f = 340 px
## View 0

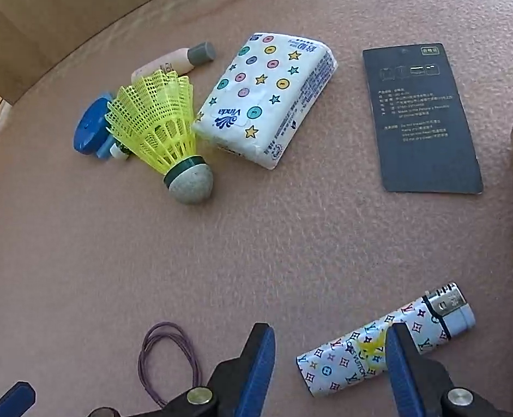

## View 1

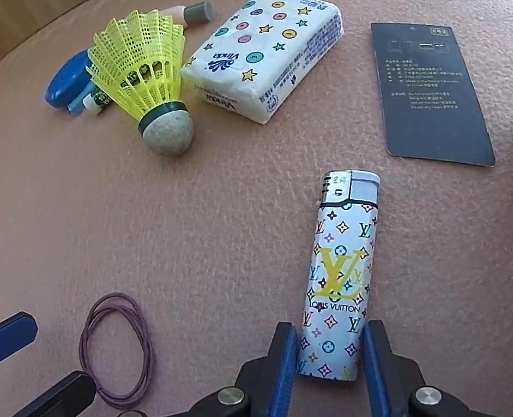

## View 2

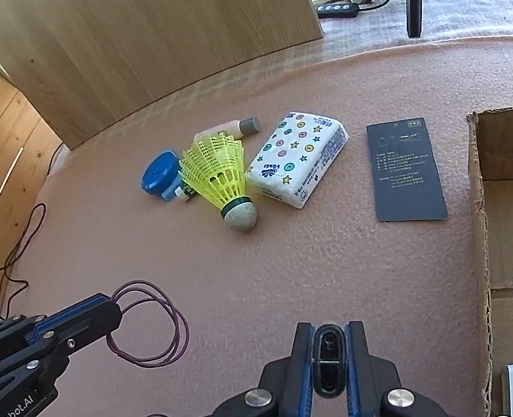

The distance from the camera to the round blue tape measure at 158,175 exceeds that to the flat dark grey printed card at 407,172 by 12.2 centimetres.
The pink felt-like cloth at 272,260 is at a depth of 24.9 centimetres.
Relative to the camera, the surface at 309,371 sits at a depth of 8.9 centimetres.
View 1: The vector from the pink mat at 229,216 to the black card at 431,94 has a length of 11.3 centimetres.
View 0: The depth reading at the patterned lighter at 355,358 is 13.1 centimetres.
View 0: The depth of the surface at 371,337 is 13.1 centimetres.
